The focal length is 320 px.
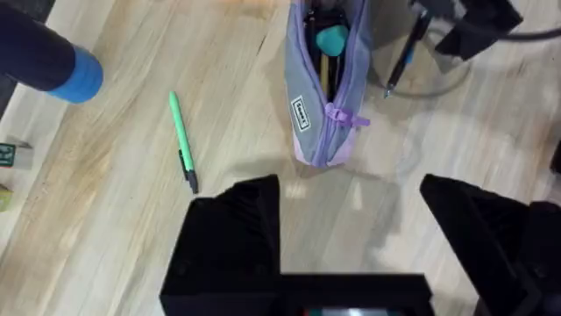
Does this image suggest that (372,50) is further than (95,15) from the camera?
No

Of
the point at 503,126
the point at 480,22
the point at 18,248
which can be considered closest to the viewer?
the point at 480,22

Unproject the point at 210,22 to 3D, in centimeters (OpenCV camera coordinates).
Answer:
(-9.6, -19.8, 45.5)

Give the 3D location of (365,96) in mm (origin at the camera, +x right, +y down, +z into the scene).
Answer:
(119, -86, 431)

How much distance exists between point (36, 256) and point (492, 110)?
64.6 centimetres

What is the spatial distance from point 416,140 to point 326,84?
14.1cm

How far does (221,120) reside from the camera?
44.1 cm

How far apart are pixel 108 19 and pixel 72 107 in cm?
13.8

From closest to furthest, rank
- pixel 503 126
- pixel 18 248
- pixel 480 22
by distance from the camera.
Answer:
1. pixel 480 22
2. pixel 503 126
3. pixel 18 248

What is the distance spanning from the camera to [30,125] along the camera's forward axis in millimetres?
459

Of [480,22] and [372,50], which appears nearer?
[480,22]

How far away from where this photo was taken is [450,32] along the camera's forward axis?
37.0cm

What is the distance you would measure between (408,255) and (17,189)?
54.4cm

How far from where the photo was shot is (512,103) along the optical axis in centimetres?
41.8

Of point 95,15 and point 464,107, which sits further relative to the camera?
point 95,15

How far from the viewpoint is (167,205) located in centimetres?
43.5

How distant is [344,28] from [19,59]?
37.1 cm

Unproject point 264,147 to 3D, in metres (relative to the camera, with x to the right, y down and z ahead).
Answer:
(-0.019, -0.019, 0.433)

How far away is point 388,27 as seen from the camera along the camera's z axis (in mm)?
438

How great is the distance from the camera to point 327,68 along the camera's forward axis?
410 mm

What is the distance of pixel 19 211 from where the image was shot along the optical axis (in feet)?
1.469

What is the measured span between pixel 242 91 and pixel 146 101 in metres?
0.136

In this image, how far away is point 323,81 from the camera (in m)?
0.407
